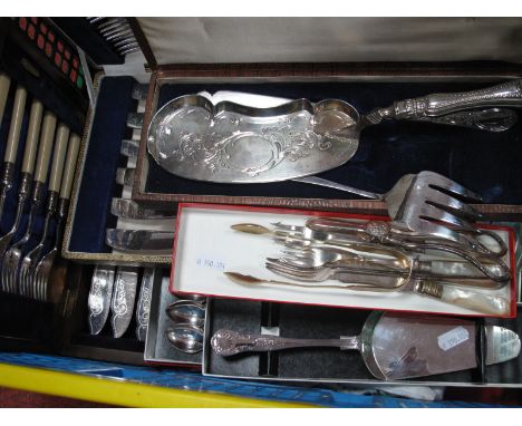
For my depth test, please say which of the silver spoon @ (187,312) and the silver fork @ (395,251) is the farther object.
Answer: The silver spoon.
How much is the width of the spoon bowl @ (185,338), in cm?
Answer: 2.1cm.
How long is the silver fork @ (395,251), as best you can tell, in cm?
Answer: 15.7cm.
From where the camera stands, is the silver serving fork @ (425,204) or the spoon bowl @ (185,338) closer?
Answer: The silver serving fork.
